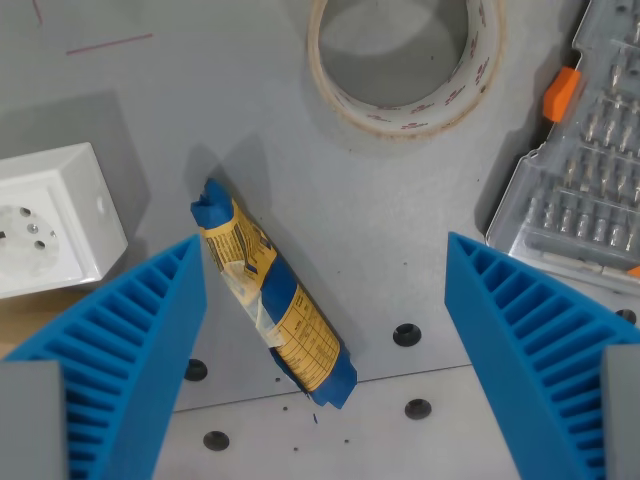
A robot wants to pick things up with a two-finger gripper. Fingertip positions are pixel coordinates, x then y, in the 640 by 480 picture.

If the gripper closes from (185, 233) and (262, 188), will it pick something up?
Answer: No

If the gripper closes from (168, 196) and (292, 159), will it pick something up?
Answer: No

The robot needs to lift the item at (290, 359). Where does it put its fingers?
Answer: [[239, 335], [322, 259]]

